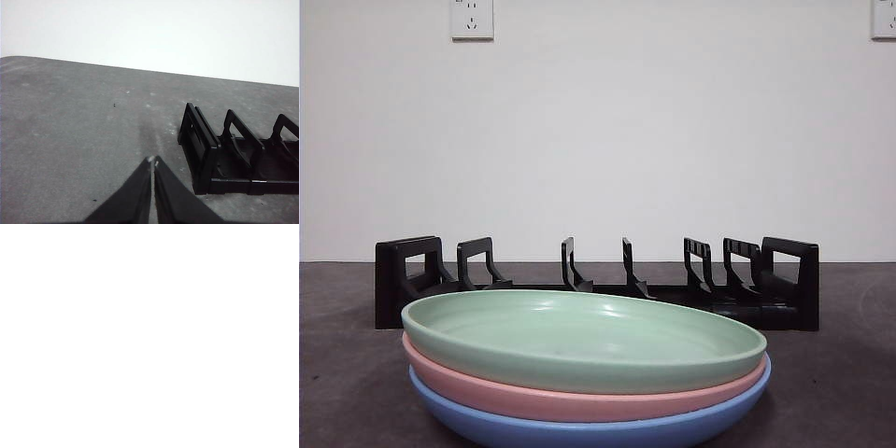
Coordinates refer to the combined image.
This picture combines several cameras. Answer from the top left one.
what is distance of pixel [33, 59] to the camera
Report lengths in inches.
About 26.0 inches
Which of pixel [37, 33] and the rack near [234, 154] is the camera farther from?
Pixel [37, 33]
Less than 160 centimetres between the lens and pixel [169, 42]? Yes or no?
Yes
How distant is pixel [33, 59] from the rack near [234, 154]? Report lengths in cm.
About 63.6 centimetres
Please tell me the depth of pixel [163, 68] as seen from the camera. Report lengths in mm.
About 717 millimetres
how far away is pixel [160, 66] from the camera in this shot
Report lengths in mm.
About 713 millimetres
